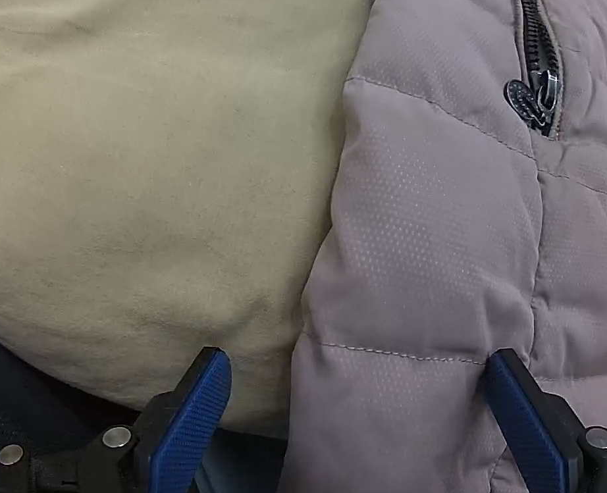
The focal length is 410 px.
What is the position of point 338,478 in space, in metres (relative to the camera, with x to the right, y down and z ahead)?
(0.007, 0.058, 0.091)

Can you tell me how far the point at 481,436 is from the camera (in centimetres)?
10.1

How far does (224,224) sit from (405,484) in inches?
3.31

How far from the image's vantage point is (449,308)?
101 mm

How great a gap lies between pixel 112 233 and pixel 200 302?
3.0 cm

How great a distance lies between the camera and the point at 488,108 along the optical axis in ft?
0.411

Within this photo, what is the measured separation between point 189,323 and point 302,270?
34 mm

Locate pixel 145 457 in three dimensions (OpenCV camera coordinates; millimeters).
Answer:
(-31, 39, 66)

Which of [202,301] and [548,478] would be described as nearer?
[548,478]

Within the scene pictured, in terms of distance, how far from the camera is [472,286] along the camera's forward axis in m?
0.103

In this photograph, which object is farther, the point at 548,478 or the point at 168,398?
the point at 168,398

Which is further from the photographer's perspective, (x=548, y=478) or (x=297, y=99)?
(x=297, y=99)

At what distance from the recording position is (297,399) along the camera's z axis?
97 millimetres

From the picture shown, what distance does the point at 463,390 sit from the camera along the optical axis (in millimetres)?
101

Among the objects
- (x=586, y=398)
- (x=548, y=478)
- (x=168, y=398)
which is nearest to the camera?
(x=548, y=478)

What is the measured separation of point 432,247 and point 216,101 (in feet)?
0.240

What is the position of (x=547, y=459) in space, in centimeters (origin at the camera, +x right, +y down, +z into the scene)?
(4.7, 4.2, 6.2)

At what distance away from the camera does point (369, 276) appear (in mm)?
99

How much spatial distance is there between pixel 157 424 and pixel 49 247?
2.18 inches

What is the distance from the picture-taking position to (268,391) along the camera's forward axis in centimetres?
11.1

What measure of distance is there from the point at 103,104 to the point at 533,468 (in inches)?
5.56

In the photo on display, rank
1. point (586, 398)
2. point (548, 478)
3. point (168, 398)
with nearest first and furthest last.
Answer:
point (548, 478) → point (168, 398) → point (586, 398)

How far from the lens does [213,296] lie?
0.106 meters
